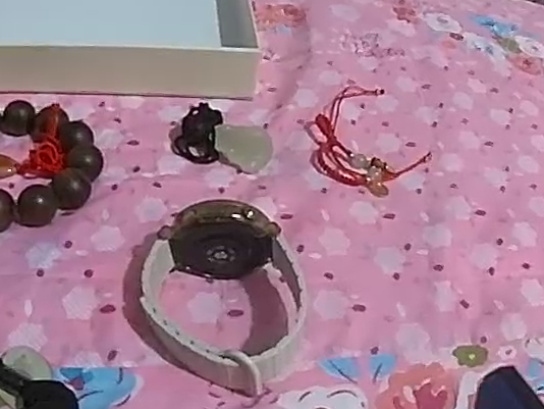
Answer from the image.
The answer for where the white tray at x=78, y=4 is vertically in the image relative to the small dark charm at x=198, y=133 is up.
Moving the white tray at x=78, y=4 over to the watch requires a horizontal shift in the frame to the right.
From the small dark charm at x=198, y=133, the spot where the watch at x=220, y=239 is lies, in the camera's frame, 1.1 cm right, 4.9 cm down and 7.3 cm back.
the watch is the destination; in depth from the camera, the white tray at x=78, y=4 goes closer
